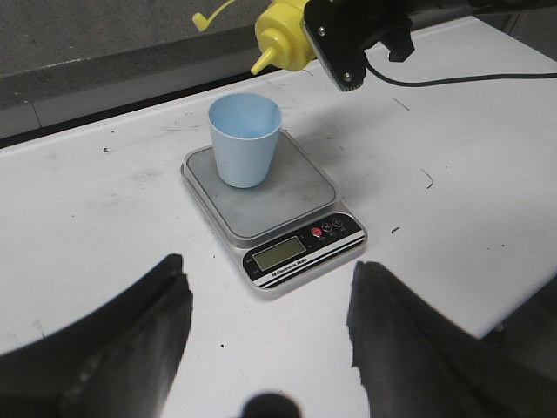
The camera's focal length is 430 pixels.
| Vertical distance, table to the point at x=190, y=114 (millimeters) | 0 |
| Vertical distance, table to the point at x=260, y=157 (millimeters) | 90 |
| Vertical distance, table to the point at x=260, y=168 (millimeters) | 70 |
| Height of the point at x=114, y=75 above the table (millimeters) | 66 |
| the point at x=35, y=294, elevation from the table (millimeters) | 0 |
